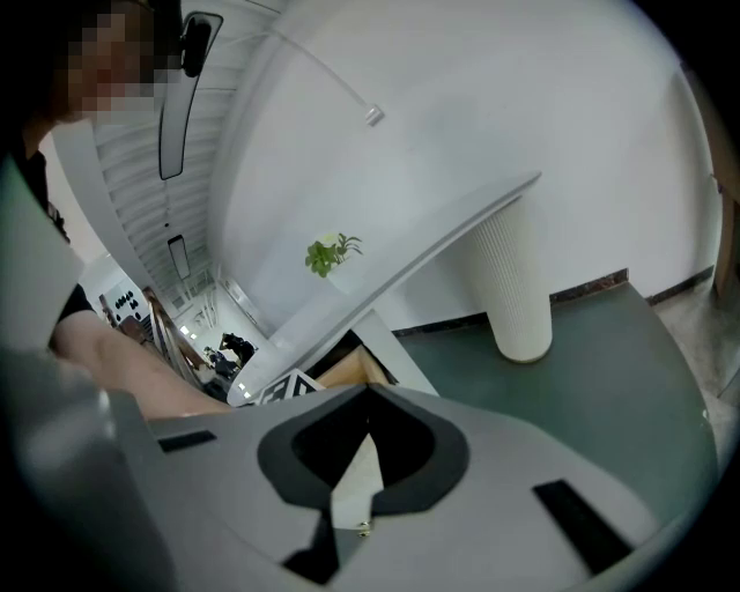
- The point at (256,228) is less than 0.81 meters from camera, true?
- Nope
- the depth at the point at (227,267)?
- Approx. 2.27 meters
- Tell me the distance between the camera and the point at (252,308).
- Approx. 2.65 meters
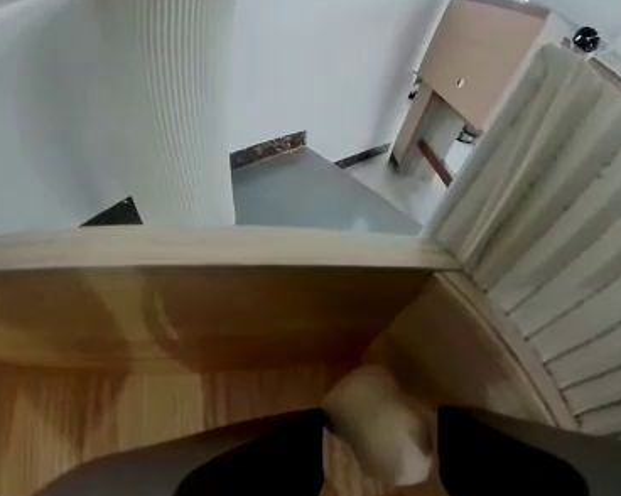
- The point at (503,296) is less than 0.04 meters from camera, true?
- Nope
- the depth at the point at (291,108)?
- Approx. 1.17 meters
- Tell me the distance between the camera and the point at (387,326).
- Approx. 0.11 meters
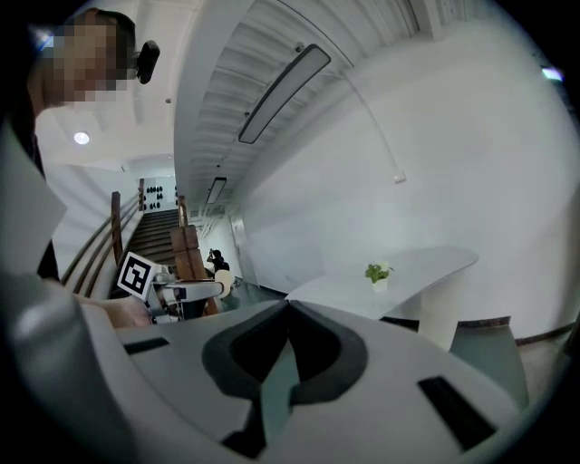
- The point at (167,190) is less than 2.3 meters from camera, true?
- Nope
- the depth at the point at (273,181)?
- Approx. 1.98 meters
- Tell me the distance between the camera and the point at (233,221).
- Approx. 3.42 meters
